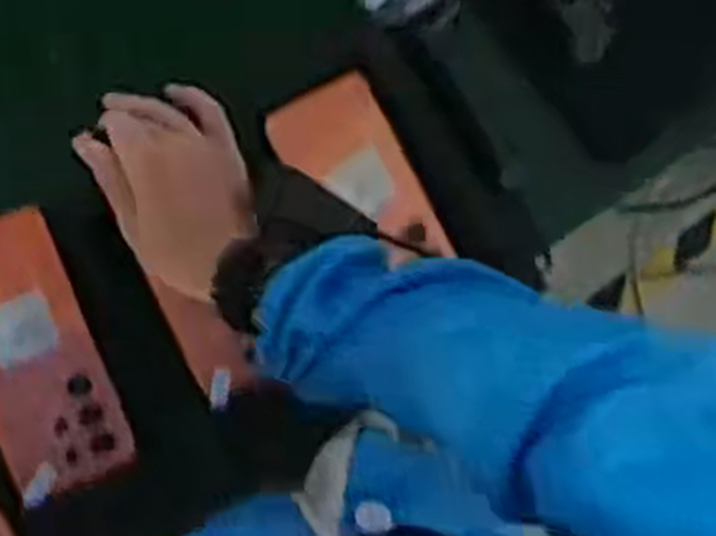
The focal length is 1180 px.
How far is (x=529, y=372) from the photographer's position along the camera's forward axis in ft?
1.642

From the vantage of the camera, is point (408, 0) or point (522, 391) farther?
point (408, 0)

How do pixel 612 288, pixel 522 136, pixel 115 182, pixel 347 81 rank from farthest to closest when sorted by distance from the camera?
pixel 612 288
pixel 522 136
pixel 347 81
pixel 115 182

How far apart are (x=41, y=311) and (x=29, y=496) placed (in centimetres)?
11.4

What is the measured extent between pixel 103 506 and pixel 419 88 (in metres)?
0.343

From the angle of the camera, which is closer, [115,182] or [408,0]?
[115,182]

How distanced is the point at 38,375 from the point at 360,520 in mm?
220

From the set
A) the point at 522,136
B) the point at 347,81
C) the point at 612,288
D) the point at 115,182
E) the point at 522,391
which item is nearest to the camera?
the point at 522,391

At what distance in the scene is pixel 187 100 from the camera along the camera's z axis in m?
0.734

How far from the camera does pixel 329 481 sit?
708 millimetres

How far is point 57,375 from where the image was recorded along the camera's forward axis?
720 mm

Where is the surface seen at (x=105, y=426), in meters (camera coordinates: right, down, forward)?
(-0.157, 0.099, 0.728)

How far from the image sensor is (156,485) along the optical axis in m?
0.731

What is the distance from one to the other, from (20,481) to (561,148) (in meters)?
0.446

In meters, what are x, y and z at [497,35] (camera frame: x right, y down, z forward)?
(0.105, -0.178, 0.900)

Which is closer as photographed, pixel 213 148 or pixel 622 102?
pixel 213 148

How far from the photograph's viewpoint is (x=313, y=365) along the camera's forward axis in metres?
0.605

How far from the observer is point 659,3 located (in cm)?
90.9

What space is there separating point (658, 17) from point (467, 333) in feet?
1.553

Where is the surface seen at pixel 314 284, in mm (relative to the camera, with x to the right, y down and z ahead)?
(-23, 8, 615)

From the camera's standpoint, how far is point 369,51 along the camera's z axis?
792 millimetres

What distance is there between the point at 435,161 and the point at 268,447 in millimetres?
220

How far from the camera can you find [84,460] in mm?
724
